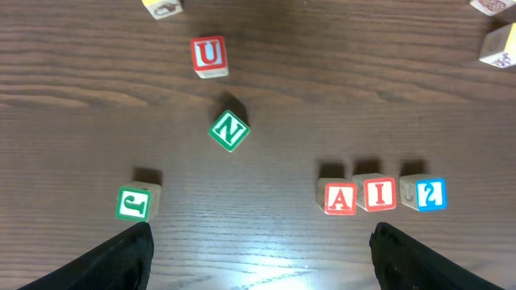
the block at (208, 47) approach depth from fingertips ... 7.2 inches.
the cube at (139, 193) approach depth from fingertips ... 4.9 inches.
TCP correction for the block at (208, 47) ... 1.8 inches to the left, 1.9 inches up.
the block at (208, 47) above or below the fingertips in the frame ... Above.
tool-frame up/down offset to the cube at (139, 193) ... 2.9 inches down.
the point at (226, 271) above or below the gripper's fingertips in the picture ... Below.
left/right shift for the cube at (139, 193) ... 4.4 inches to the left.
